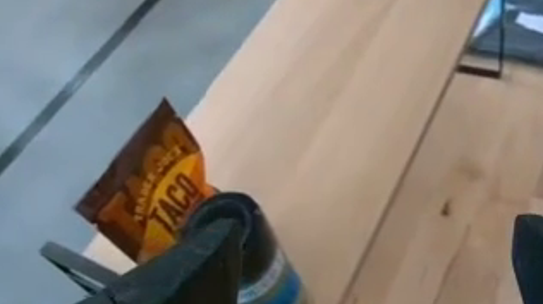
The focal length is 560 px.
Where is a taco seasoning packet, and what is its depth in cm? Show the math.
Position in the image: (150, 189)
Edge pixels: (111, 239), (195, 139)
Apparent size = sqrt((195 - 111)^2 + (239 - 139)^2) = 131 px
True size ≈ 7.5 cm
Distance = focal length * true size / apparent size = 560 * 7.5 / 131 = 32.1 cm
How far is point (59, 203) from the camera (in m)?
1.751
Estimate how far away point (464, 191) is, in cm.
54.1
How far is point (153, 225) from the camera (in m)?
0.309
